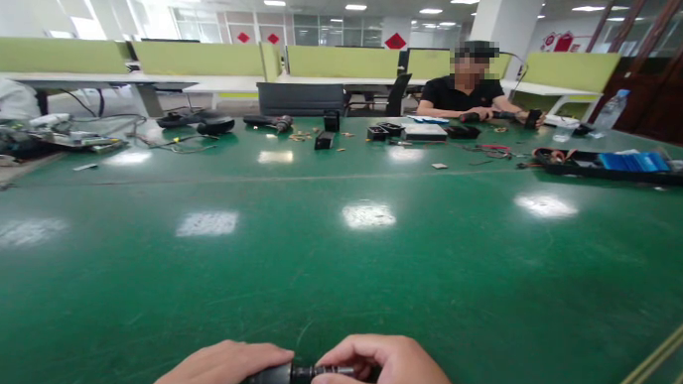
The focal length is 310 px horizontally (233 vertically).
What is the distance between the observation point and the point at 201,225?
0.57 m

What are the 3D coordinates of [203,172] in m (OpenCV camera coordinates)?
(-0.352, -0.064, 0.817)

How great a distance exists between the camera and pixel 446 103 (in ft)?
5.56

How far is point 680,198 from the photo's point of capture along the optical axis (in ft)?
2.29

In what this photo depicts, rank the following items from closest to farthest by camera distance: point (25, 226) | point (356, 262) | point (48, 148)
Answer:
point (356, 262)
point (25, 226)
point (48, 148)

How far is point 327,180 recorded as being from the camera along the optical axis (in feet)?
2.53

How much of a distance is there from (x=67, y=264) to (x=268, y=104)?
4.443ft

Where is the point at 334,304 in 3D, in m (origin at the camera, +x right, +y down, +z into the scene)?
(-0.008, 0.190, 0.388)

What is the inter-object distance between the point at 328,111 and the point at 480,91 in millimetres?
992

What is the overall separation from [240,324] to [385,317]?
171 millimetres

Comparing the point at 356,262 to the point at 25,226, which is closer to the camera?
the point at 356,262

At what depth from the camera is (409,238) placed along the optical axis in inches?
20.81

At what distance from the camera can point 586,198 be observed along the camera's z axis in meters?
0.68

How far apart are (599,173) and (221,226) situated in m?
0.97

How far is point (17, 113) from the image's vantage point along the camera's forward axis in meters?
1.68

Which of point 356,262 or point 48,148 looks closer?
point 356,262

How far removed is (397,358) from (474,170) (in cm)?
73.7

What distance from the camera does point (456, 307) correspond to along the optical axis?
380 millimetres

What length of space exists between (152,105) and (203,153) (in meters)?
3.94

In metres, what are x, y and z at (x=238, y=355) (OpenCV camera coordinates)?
(-0.081, 0.172, 0.244)

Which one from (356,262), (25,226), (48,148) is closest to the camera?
(356,262)

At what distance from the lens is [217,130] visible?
1.13 metres
